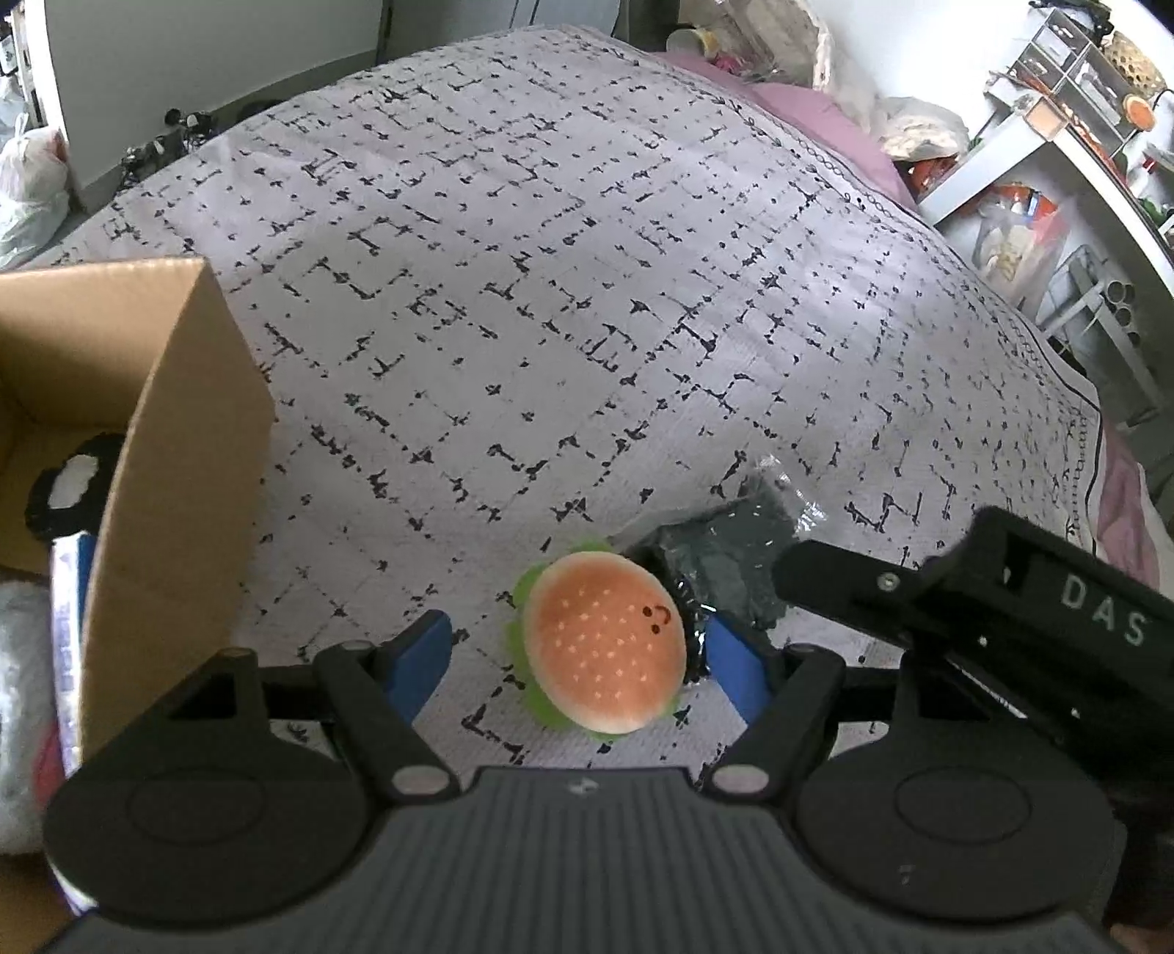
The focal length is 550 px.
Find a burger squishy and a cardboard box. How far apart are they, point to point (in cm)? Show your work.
Burger squishy: at (601, 624), depth ≈ 15.9 cm
Cardboard box: at (140, 349), depth ≈ 12.8 cm
Offset in the image plane ≈ 17.0 cm
Depth offset = 15.9 − 12.8 = 3.1 cm
Straight-line distance = √(offset in the image plane² + depth offset²) = √(17.0² + 3.1²) = 17.3 cm
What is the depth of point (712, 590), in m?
0.173
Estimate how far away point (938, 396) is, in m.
0.296
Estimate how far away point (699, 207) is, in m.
0.331
